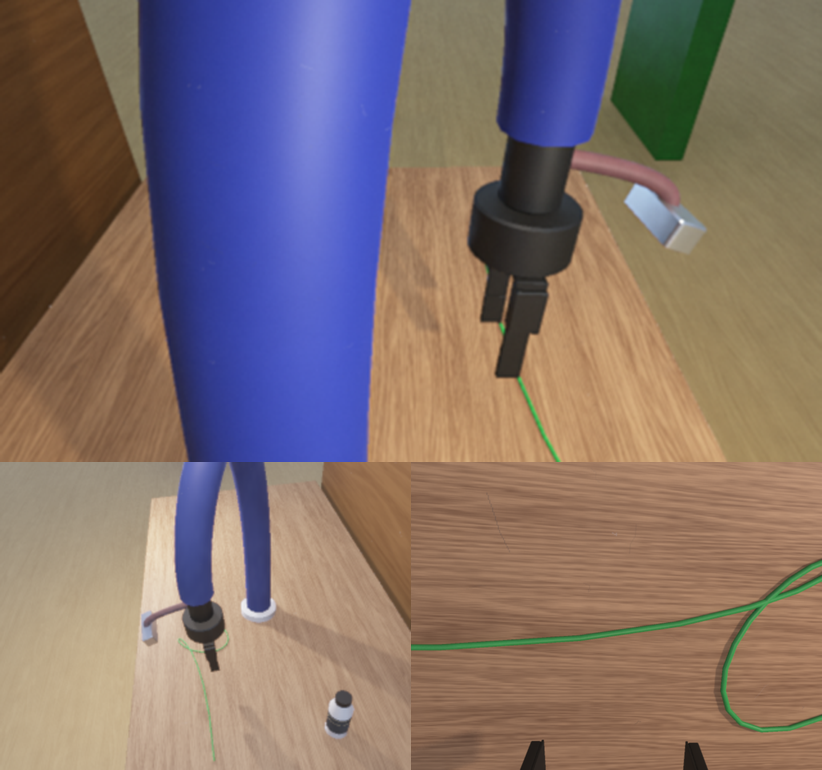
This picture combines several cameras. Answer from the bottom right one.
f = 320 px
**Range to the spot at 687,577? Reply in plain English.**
Somewhere near 0.185 m.

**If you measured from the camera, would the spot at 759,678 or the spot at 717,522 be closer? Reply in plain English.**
The spot at 717,522, I think.

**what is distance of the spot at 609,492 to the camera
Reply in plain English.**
0.164 m or so.

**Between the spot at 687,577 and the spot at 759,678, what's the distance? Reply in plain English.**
About 0.091 m, straight-line.

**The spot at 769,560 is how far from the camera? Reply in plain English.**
Somewhere near 0.186 m.

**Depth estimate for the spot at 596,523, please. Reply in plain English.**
The camera is 0.169 m from the spot at 596,523.

